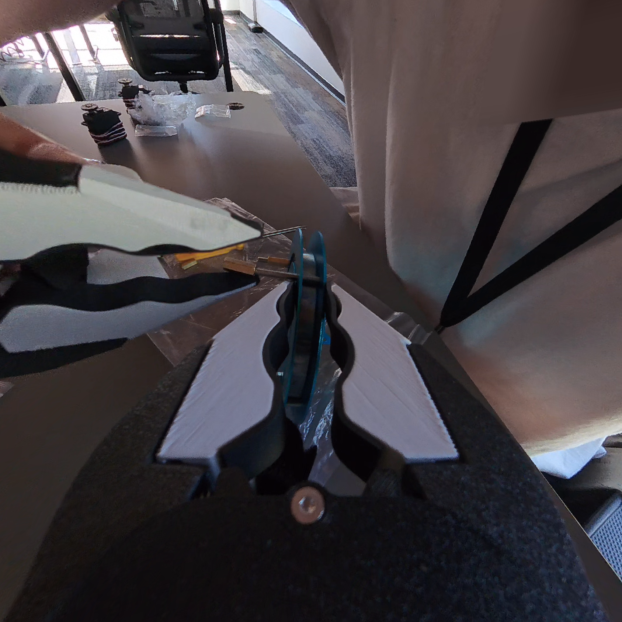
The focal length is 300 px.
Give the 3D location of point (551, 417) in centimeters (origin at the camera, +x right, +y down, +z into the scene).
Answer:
(19.2, 8.5, 23.7)

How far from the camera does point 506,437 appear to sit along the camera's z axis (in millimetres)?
67

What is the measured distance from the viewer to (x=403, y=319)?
0.276 metres

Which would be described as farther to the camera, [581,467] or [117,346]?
[581,467]

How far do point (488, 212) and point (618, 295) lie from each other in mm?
92

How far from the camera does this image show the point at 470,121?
0.694ft

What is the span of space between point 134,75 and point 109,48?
851 mm

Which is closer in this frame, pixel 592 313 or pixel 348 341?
pixel 348 341

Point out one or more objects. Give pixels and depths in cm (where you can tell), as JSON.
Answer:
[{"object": "dark table", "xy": [207, 157], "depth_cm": 44.0}, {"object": "yellow-handled screwdriver", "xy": [207, 255]}, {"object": "blue metal disc", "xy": [318, 253], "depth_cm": 15.2}, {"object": "standoff", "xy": [239, 266], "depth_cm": 14.1}]

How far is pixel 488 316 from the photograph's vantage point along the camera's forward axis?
0.793 feet

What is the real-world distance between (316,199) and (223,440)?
1.212ft

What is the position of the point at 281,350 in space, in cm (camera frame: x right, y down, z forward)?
(-1.0, 1.4, 10.4)

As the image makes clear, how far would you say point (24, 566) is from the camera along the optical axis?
16.0cm

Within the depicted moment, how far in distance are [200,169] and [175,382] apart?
0.420 metres

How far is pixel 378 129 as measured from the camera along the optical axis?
0.281 meters

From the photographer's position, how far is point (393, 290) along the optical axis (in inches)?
11.77

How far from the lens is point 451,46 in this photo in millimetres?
200

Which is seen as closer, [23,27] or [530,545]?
[530,545]
